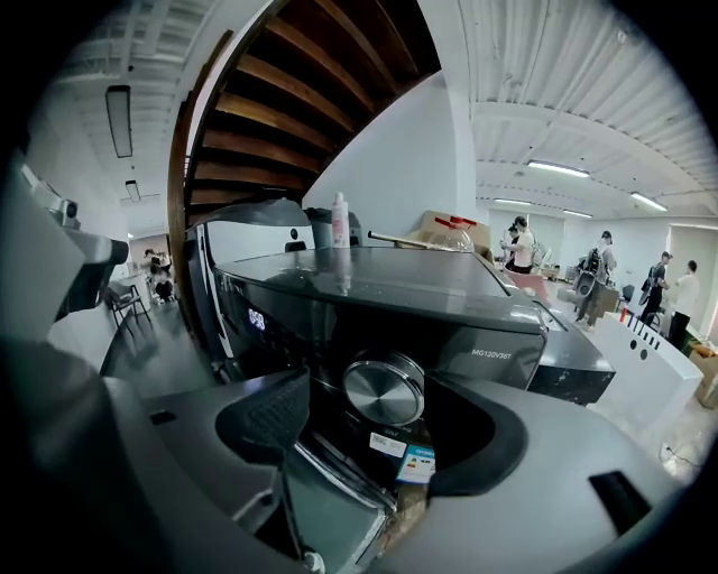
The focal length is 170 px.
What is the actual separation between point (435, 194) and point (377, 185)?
0.539 meters

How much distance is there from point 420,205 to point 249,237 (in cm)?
134.0

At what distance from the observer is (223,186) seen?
1158 millimetres

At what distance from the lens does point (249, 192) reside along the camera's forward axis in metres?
1.374

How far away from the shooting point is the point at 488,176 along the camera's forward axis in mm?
3116

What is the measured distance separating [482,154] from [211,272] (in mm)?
4279

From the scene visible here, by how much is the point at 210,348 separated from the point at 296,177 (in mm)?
1791

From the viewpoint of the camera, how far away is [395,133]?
3.960 ft

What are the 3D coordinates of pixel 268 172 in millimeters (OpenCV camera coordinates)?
(-874, -1114, 1312)

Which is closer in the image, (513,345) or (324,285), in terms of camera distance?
(513,345)

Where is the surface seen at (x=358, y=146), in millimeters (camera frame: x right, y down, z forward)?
(-23, -1394, 1371)

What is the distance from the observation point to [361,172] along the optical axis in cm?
145.6

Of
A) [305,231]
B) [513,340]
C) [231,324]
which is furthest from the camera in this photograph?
[305,231]

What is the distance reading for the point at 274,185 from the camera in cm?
142.3

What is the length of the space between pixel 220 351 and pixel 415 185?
1.885 meters

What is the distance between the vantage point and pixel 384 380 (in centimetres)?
10.8

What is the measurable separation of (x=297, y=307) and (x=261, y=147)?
1.615m

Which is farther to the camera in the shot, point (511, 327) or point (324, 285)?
point (324, 285)

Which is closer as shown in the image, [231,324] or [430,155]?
[231,324]

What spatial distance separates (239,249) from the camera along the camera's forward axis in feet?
1.899

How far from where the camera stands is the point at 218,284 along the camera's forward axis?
0.323 meters

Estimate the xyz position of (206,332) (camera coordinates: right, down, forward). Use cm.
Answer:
(-92.6, 26.1, 80.2)

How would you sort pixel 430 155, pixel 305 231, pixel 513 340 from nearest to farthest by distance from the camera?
pixel 513 340 → pixel 305 231 → pixel 430 155
